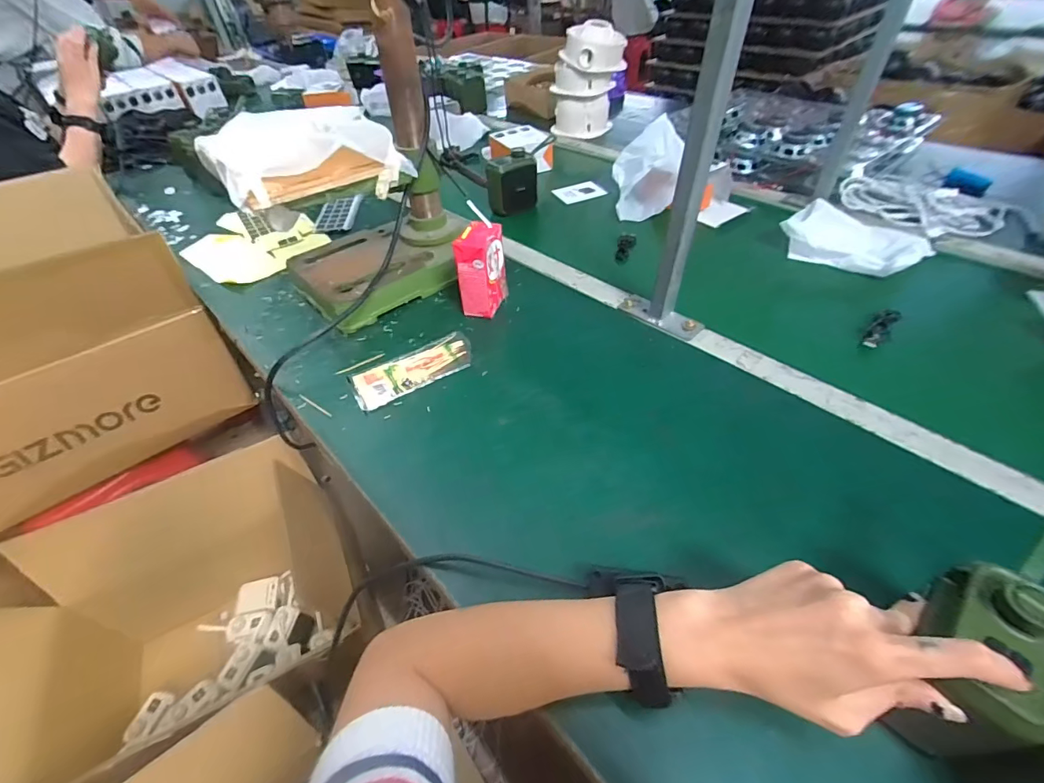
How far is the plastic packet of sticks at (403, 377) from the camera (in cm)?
53.4
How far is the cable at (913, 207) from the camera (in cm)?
72.3
